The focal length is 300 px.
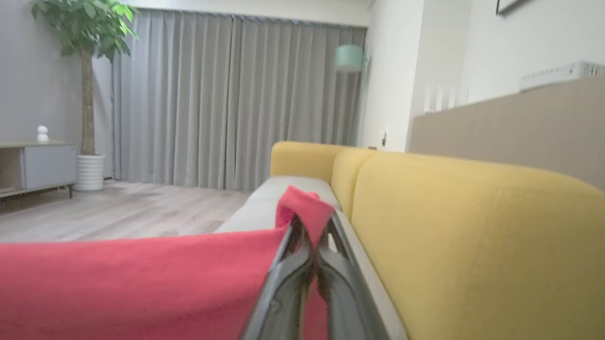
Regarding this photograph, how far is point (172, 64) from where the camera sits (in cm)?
358.1

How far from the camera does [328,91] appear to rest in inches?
142.58

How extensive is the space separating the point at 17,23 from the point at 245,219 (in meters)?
2.686

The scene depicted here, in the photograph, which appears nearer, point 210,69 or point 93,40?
point 93,40

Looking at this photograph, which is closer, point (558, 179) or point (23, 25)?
point (558, 179)

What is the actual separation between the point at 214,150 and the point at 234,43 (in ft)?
4.152

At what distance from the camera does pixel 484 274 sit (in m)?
0.455

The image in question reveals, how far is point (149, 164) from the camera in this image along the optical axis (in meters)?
3.677

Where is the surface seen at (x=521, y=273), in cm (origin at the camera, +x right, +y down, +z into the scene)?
(34.5, 16.2, 44.2)

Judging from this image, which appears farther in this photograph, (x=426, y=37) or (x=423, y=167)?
(x=426, y=37)

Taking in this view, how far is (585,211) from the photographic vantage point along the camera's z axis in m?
0.443

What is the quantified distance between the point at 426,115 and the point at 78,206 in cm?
267.5

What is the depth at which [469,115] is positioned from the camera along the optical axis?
1.092 metres

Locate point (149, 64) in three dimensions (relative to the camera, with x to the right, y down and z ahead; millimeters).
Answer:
(-1772, -1219, 3578)

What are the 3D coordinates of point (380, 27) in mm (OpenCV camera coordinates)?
(731, -1332, 2859)

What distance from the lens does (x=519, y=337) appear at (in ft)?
1.471

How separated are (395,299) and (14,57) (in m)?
3.220

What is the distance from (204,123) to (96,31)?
4.302ft

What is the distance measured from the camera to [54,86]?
2.760 m

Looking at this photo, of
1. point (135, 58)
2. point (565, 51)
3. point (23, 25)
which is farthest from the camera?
point (135, 58)

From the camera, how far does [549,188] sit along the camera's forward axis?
464 mm

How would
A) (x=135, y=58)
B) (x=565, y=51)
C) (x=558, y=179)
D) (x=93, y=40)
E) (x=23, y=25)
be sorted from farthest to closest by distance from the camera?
(x=135, y=58) > (x=93, y=40) > (x=23, y=25) > (x=565, y=51) > (x=558, y=179)

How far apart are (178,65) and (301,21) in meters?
1.504
